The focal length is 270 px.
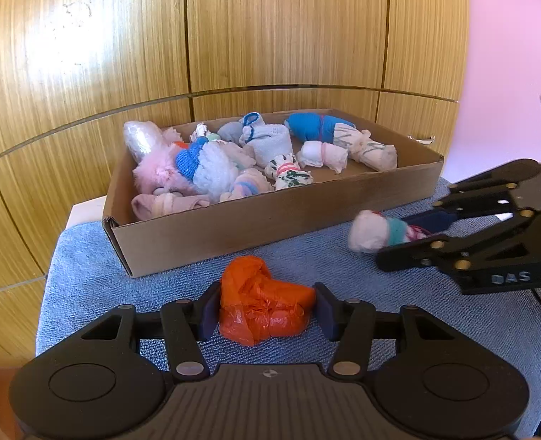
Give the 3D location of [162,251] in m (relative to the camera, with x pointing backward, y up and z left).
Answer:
(-0.168, -0.021, 0.073)

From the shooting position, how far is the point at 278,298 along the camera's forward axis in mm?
120

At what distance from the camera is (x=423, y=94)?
0.48 meters

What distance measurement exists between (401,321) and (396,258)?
0.318 feet

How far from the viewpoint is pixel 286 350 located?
0.14 metres

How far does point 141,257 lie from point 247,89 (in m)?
0.29

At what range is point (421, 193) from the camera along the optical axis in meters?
0.25

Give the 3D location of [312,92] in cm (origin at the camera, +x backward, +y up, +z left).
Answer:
(-39.0, 20.4, -6.8)

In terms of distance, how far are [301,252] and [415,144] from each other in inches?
8.07

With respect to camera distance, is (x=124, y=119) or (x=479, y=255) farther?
(x=124, y=119)

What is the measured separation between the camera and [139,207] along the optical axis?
18.9 centimetres

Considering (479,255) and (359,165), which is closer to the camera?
(479,255)

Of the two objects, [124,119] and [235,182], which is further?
[124,119]

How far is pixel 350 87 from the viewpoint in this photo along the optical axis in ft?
1.34

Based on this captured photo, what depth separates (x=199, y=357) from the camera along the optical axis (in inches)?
2.51

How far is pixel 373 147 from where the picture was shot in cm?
30.0

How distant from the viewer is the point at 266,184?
0.22 m

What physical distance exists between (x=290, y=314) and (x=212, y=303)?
36mm

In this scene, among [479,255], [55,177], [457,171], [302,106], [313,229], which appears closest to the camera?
[479,255]

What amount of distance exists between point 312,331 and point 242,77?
0.33m

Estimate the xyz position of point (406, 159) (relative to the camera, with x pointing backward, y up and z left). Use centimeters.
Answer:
(-29.4, 7.6, -16.8)

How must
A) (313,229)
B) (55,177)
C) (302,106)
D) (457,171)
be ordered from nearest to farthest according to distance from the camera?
1. (313,229)
2. (55,177)
3. (302,106)
4. (457,171)

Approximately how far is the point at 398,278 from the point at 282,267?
0.285 ft
